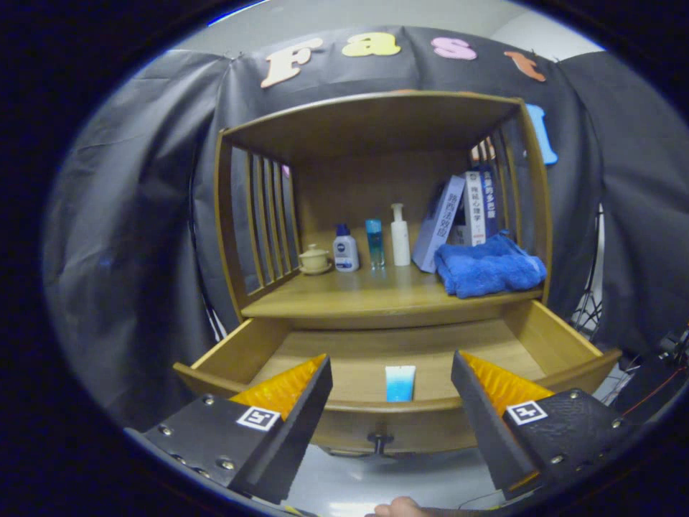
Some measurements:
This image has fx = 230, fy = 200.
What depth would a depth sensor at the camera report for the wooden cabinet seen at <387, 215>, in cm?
65.7
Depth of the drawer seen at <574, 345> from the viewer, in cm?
16.4
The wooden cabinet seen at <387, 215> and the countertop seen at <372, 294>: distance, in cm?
32.1
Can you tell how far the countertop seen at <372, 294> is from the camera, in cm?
43.1
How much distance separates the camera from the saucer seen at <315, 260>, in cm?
63.0
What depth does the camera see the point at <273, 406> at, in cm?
8.3
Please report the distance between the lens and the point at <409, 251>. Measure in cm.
62.6
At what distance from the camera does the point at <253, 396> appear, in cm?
9.0
